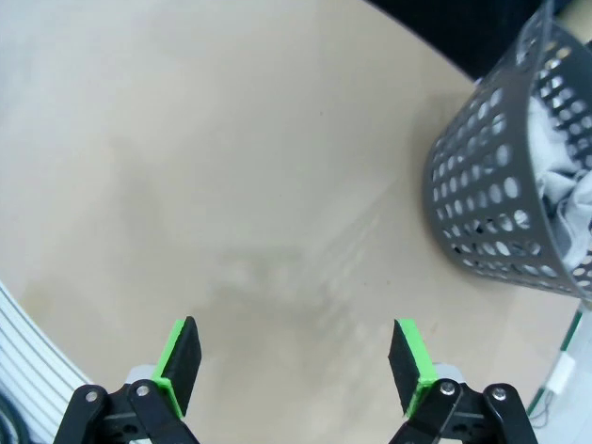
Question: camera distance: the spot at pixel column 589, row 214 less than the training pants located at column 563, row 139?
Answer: yep

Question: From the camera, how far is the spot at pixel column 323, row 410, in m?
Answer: 0.325 m

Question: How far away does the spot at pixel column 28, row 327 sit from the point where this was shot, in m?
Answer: 0.294 m

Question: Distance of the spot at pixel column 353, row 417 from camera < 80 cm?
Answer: yep

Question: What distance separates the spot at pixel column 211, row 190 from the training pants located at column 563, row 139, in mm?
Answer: 406 mm

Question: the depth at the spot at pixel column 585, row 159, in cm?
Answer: 29.6 cm

